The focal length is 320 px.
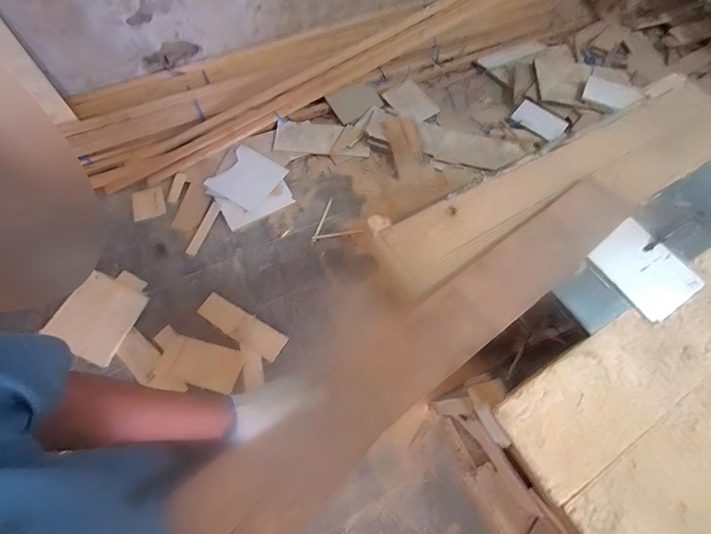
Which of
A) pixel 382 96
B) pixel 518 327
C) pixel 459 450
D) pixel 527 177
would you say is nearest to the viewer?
pixel 527 177

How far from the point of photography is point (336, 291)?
60.16 inches

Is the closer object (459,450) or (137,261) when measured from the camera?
(459,450)

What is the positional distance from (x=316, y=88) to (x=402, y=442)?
1.914 m

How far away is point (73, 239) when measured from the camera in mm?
1730

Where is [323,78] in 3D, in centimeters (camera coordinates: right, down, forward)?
(-18.9, -110.5, 186.3)

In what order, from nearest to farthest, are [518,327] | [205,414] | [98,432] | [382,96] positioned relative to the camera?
[98,432]
[205,414]
[518,327]
[382,96]

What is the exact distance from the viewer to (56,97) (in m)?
1.964

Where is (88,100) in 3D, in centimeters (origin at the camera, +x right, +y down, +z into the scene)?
(-171.3, -107.0, 204.2)

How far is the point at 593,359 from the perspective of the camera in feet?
1.932

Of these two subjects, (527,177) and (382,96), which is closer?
(527,177)

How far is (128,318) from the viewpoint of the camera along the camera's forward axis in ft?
4.874

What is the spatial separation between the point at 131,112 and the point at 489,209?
7.211ft

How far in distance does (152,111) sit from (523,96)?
7.550 feet

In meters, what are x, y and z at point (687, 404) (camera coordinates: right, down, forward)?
(0.587, 0.244, 0.564)

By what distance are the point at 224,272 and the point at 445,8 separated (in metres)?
1.901

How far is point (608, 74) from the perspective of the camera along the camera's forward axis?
6.655 feet

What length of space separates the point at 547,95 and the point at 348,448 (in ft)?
7.603

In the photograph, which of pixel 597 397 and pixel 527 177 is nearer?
pixel 597 397

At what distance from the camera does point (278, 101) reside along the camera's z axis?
1.872 m

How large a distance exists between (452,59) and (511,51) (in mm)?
443

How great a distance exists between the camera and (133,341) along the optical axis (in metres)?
1.438

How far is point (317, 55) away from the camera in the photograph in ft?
6.987
